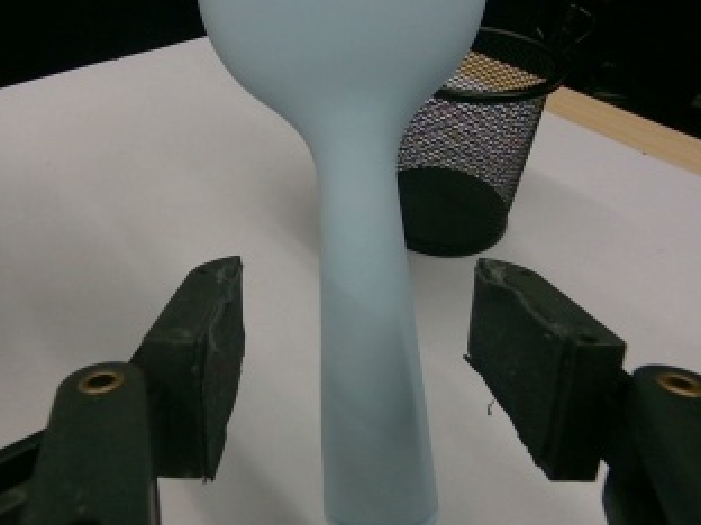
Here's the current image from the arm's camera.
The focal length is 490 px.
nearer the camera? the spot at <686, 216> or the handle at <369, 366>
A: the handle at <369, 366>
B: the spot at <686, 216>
A
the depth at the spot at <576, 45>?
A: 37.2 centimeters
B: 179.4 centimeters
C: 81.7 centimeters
B
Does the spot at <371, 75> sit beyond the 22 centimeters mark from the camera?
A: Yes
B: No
B
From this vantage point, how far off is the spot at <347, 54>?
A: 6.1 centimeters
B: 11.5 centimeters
B
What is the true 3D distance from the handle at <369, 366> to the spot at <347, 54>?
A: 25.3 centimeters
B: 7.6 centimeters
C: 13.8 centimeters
B
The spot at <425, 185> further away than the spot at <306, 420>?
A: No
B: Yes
B
